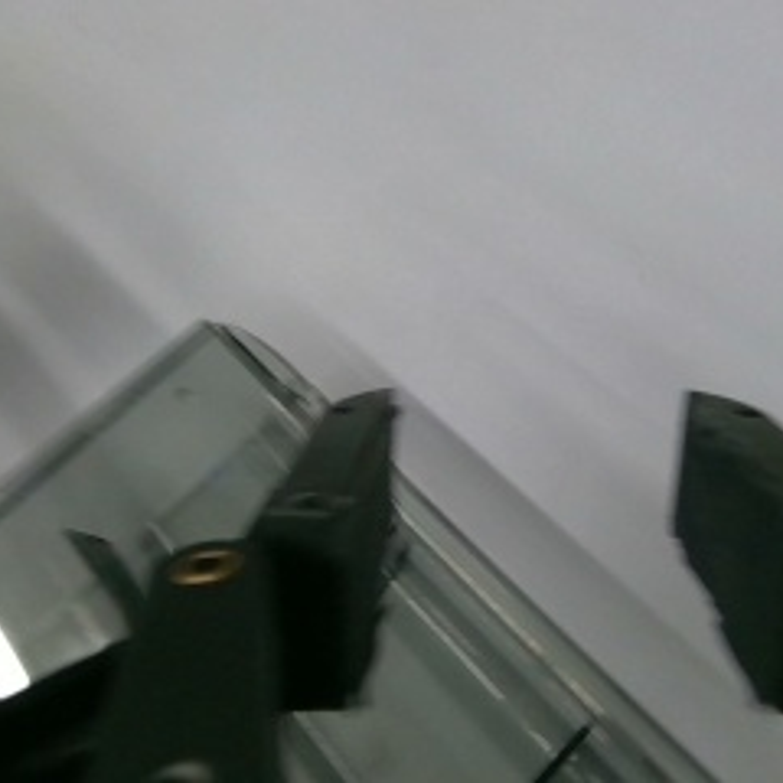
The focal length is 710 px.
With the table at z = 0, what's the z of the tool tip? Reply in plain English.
The drop is 0.078 meters.
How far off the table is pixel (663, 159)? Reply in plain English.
Its height is 0.000 meters.
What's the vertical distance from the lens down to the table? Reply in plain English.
It's 0.182 meters up.
